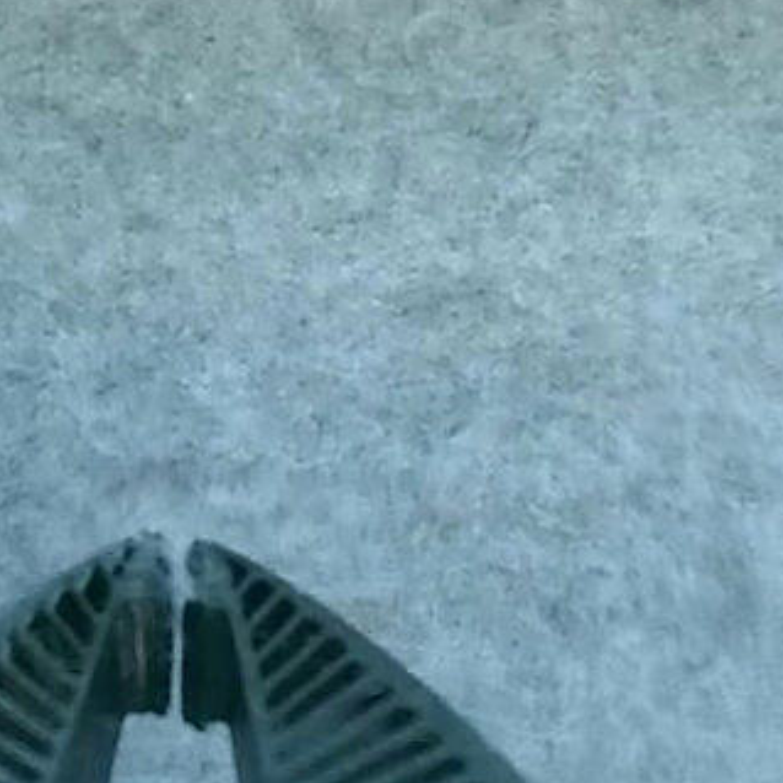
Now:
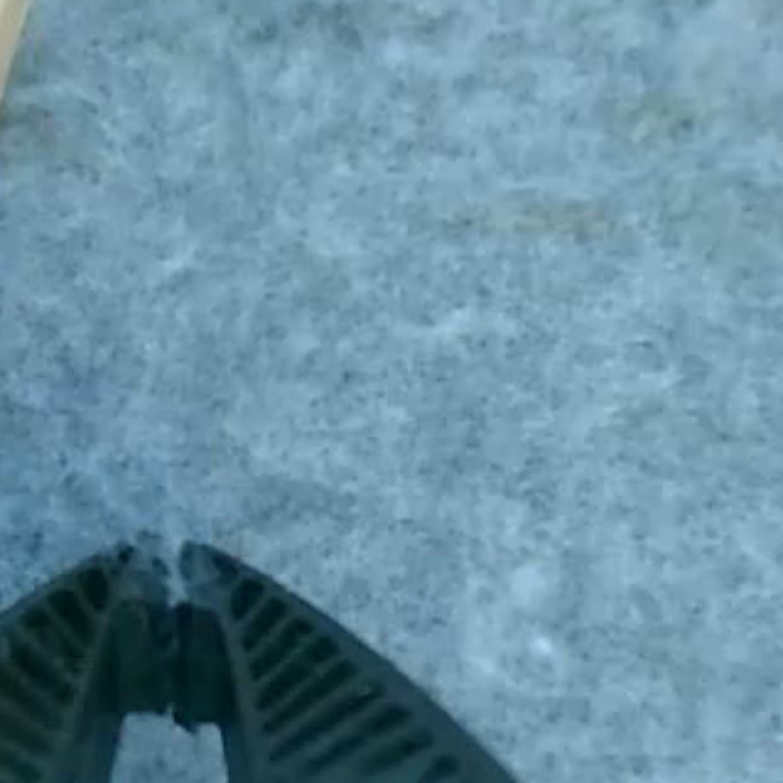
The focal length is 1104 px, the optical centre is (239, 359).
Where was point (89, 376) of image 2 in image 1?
out of view
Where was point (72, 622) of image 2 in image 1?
on the gripper
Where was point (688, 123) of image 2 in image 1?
[448, 525]
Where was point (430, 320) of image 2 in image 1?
hidden
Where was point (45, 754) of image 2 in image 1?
on the gripper
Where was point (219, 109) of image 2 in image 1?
[83, 548]
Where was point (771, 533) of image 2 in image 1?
out of view
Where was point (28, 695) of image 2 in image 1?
on the gripper
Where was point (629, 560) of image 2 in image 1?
out of view
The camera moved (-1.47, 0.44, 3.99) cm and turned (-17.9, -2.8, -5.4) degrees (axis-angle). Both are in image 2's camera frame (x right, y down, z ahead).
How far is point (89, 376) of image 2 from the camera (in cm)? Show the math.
Match in image 1: out of view, so can't triangulate
Depth by eye: about 14.1 cm
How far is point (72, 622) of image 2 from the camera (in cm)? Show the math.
Match in image 1: it moves with the camera, so can't triangulate
Depth by eye: about 11.3 cm
